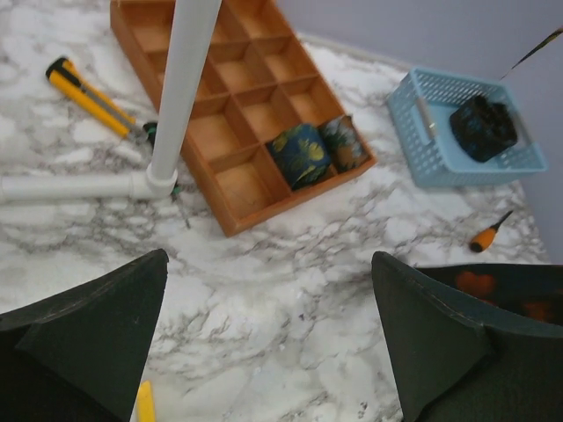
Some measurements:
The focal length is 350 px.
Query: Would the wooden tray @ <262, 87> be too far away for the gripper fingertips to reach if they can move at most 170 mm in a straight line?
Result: Yes
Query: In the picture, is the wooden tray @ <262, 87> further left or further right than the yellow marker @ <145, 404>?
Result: right
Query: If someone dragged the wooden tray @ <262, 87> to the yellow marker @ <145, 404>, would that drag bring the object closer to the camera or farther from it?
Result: closer
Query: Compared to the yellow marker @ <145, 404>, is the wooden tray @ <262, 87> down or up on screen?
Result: up
